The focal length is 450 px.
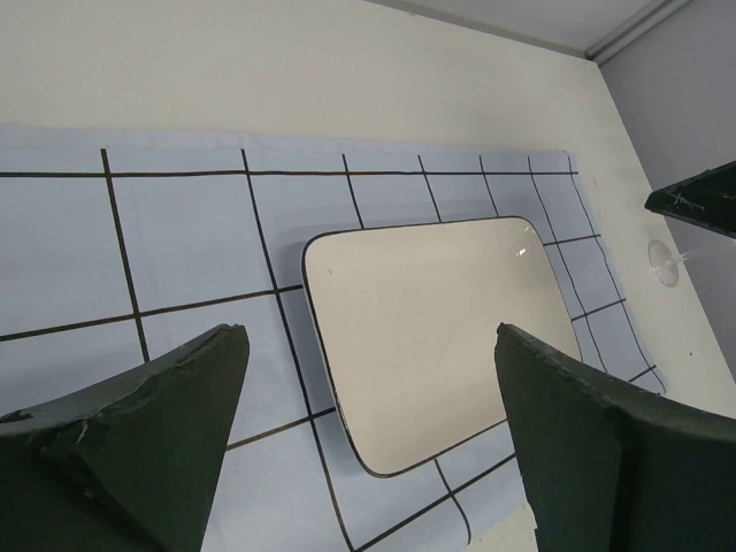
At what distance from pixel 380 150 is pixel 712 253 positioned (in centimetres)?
56.9

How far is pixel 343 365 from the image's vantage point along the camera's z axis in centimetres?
27.6

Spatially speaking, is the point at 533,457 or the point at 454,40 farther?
the point at 454,40

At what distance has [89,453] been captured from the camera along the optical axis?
68mm

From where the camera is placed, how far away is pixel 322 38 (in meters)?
0.383

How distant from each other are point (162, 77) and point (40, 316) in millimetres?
169

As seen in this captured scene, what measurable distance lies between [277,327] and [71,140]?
15.6cm

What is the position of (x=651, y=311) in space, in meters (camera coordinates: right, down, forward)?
(0.353, 0.038, 0.557)

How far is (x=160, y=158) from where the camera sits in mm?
273

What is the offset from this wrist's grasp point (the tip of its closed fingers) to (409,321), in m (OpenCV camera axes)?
(0.030, 0.012, 0.180)

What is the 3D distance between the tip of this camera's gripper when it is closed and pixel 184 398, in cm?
6.4

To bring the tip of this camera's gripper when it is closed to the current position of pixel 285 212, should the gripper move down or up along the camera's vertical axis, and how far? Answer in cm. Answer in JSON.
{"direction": "up", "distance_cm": 6.5}

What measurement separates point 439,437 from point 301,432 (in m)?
0.092

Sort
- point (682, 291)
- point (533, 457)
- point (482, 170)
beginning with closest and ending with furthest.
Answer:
point (533, 457) < point (482, 170) < point (682, 291)

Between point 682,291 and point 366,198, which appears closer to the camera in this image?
point 366,198

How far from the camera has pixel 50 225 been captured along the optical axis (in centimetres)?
23.1

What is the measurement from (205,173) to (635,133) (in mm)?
709

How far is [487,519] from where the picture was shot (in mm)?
314

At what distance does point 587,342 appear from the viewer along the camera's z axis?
1.514ft

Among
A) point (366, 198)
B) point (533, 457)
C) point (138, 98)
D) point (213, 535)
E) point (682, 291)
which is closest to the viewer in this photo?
point (533, 457)

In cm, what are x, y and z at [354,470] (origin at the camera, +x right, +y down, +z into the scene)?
(-0.9, 12.0, 28.2)

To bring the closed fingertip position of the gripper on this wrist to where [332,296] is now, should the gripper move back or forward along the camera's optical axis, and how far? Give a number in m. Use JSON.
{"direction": "forward", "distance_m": 0.144}

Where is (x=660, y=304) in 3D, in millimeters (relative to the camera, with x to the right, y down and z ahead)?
(378, 31, 577)

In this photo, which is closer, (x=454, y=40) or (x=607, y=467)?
(x=607, y=467)

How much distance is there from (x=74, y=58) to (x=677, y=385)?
0.665 m

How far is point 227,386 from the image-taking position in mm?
130

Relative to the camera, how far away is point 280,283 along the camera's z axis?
29.3 cm
